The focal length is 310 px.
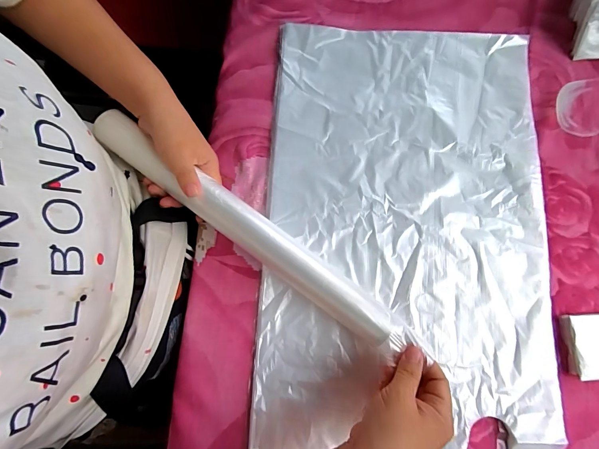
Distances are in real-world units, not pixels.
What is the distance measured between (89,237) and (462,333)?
355mm

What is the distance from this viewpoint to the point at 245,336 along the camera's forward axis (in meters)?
0.331

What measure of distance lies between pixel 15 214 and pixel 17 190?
1.7 centimetres

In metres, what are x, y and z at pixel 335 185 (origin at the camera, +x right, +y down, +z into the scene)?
(0.042, -0.045, 0.362)

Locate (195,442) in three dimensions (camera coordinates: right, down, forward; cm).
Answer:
(-10.3, 21.6, 30.9)

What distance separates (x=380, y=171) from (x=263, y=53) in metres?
0.215

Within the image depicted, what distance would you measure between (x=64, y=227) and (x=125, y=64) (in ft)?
0.545

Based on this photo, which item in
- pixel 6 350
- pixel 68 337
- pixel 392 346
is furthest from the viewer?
pixel 392 346

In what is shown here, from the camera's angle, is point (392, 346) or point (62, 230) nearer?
point (62, 230)

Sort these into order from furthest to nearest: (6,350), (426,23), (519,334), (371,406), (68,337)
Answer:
(426,23) → (519,334) → (371,406) → (68,337) → (6,350)

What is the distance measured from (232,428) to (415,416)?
179mm

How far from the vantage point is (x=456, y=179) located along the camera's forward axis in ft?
1.173

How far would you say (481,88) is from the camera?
383 millimetres

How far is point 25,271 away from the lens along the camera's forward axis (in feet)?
0.609

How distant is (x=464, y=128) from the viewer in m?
0.372

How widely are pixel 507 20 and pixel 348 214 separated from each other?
33.3 centimetres

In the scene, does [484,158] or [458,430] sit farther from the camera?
[484,158]

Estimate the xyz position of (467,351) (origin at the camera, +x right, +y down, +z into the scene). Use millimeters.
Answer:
(174, 132, 323)

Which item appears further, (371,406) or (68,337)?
(371,406)

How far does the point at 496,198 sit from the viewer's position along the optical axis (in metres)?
0.353

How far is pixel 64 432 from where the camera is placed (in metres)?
0.310

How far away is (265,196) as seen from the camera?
0.361 metres

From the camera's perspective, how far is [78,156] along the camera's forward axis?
0.733 ft
